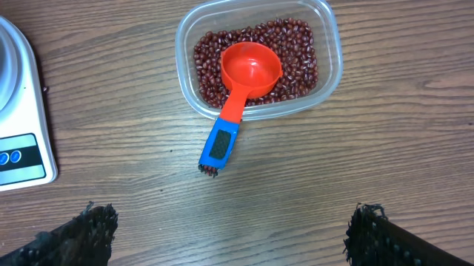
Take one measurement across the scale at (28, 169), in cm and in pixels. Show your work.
Actual span ≈ 17.0 cm
Edge pixels: (28, 44), (28, 185)
Apparent span = 185 - 44 = 141 px
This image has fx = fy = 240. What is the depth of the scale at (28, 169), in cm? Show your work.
Distance = focal length × actual span / apparent span = 240 × 17.0 / 141 = 28.9 cm
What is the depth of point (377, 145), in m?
0.307
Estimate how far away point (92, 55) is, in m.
0.303
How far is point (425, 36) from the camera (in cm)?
30.9
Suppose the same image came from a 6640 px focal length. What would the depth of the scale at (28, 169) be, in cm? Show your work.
Distance = focal length × actual span / apparent span = 6640 × 17.0 / 141 = 800.6 cm
